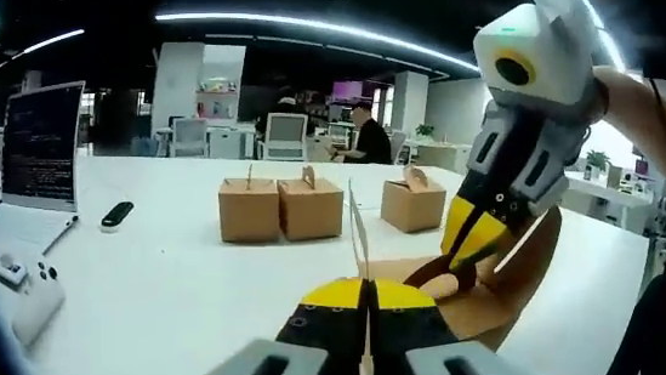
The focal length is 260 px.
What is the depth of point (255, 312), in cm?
22.1
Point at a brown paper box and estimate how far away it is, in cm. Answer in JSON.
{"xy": [413, 206], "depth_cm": 47.5}
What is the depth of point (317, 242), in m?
0.410
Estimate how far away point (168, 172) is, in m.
0.680
